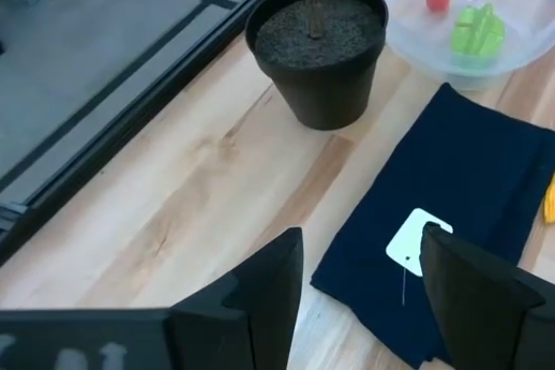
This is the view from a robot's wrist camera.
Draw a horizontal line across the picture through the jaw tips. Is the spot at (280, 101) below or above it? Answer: Above.
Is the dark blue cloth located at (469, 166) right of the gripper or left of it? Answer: Right.
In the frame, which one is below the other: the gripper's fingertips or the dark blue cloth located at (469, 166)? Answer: The gripper's fingertips.
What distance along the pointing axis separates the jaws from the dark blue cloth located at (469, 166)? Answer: 19.1 cm.
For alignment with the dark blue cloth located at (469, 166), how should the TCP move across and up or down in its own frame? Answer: Right 11.3 cm / down 3.6 cm.
